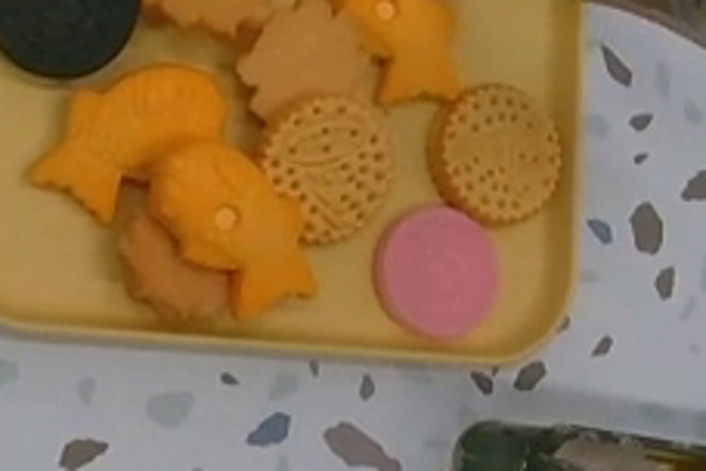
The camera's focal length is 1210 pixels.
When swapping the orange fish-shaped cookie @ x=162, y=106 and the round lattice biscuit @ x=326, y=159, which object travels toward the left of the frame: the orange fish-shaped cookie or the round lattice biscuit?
the round lattice biscuit
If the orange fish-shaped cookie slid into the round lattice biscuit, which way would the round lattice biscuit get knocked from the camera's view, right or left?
right
